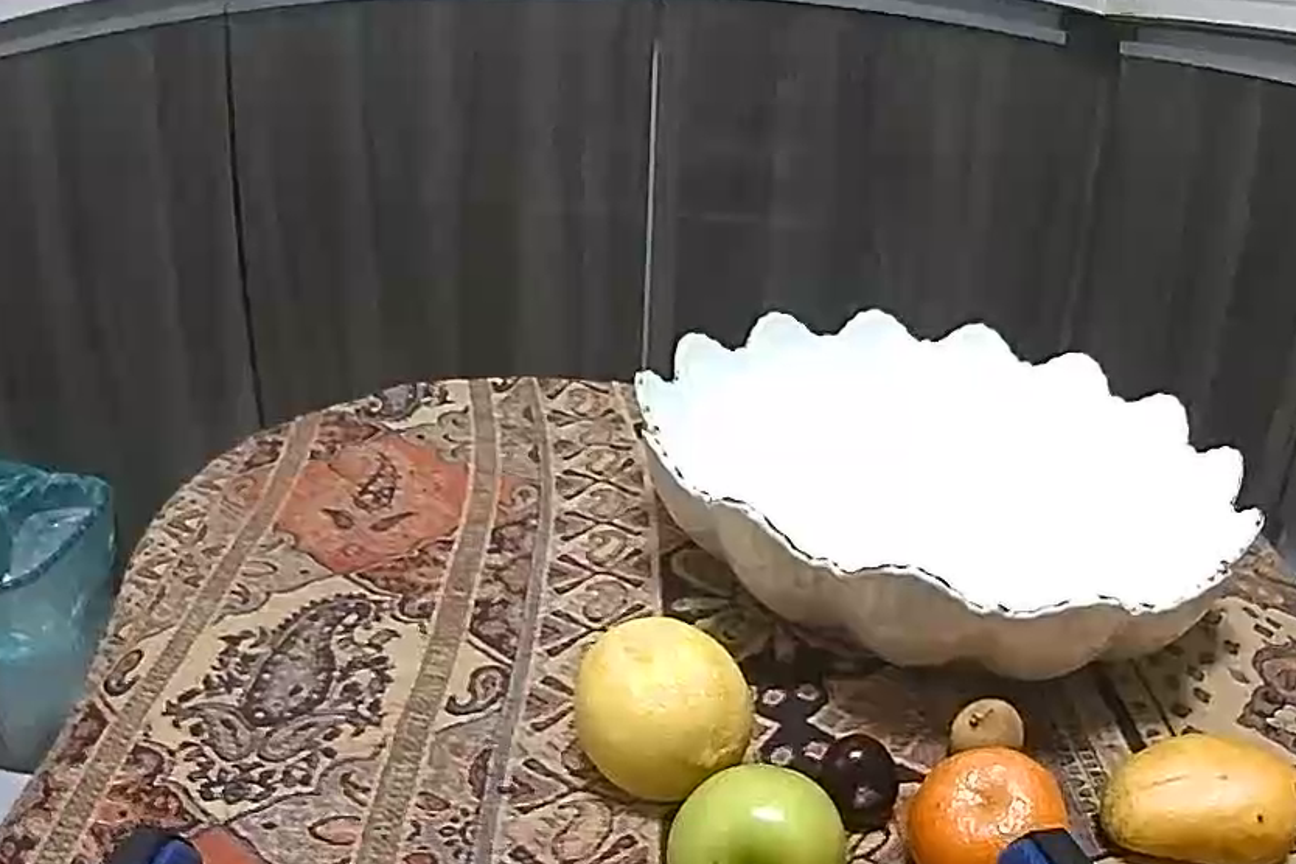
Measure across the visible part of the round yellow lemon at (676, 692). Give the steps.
Physical size ≈ 5.2 cm
Opposite edges: (584, 753), (731, 657)
Apparent size = √((731 - 584)² + (753 - 657)²) = 176 px
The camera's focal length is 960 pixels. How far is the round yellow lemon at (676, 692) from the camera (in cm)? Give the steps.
Depth = focal length · physical size / apparent size = 960 · 5.2 / 176 = 28.4 cm
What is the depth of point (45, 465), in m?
0.97
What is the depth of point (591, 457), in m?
0.50
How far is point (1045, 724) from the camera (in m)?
0.33
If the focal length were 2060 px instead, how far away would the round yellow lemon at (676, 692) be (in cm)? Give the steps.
Depth = focal length · physical size / apparent size = 2060 · 5.2 / 176 = 60.9 cm
